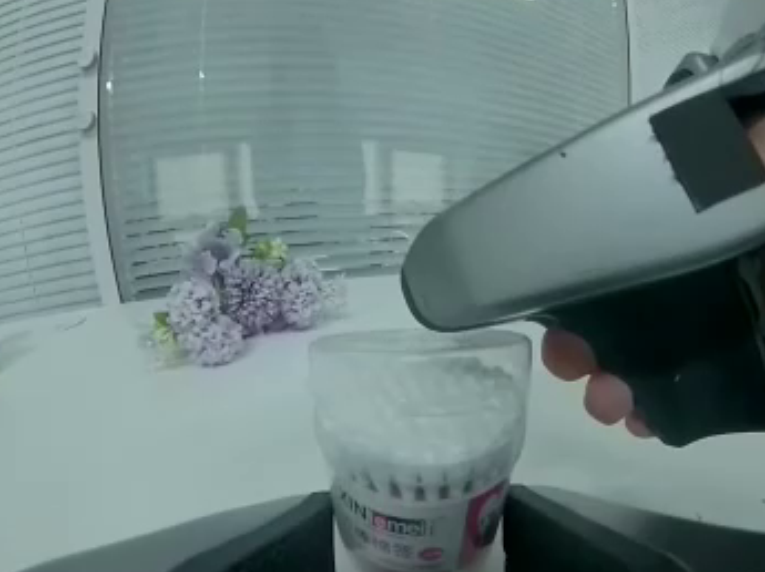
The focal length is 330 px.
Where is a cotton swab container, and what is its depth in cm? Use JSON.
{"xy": [417, 411], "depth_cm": 6.8}
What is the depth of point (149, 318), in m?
0.36
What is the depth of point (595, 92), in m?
0.59
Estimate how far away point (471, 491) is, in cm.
6.5
